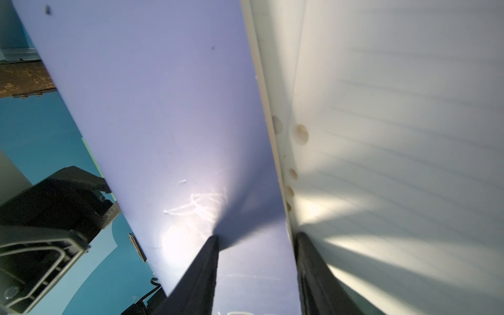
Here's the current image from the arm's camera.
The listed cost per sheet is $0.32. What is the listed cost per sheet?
$0.32
The white page at [408, 136] — depth? Tell me briefly.
Roughly 5.0 cm from the viewpoint.
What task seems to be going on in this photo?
handling a notebook's cover
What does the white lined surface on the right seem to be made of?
paper
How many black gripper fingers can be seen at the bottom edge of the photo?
There are two black gripper fingers.
From the wrist cam's point of view, where is the white page at [408, 136] relative to the gripper's aim, horizontally and vertically? Use a full sentence.
4.4 cm to the right and 6.9 cm up should do it.
